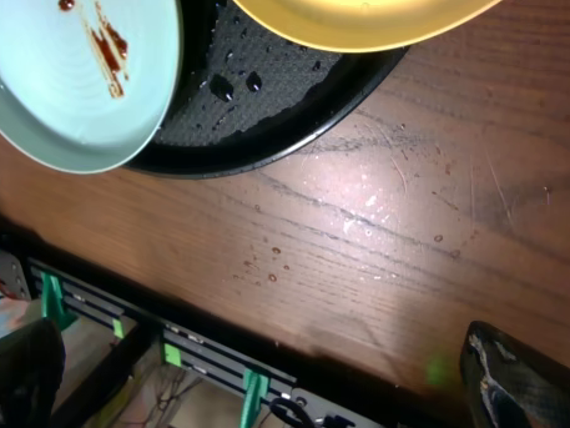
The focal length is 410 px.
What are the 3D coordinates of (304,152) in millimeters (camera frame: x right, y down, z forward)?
(12, -37, 246)

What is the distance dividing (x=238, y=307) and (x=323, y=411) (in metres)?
0.103

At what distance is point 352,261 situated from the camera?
0.271 metres

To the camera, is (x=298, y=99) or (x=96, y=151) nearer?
(x=298, y=99)

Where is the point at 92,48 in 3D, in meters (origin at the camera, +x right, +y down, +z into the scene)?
(-0.122, -0.106, 0.248)

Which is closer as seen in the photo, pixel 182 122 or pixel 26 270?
pixel 182 122

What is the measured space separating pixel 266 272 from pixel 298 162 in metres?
0.096

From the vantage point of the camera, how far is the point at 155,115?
0.802ft

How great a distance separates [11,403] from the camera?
0.078 metres

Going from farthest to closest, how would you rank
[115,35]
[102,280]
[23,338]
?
[102,280], [115,35], [23,338]

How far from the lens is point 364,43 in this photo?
170 millimetres

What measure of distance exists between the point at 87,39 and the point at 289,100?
13.7cm

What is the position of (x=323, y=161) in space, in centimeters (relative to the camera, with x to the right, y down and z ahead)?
(2.3, -3.1, 24.5)

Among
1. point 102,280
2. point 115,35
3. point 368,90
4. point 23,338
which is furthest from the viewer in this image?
point 102,280

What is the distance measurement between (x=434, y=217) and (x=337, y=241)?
6.2cm

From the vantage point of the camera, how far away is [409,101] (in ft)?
0.689

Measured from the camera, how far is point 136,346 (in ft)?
1.183

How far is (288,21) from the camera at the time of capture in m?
0.187

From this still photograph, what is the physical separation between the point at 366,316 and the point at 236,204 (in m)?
0.120

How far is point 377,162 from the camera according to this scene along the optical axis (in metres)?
0.232

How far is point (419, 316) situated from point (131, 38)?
0.827ft

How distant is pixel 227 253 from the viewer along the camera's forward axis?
313 millimetres

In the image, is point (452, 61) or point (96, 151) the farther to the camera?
point (96, 151)
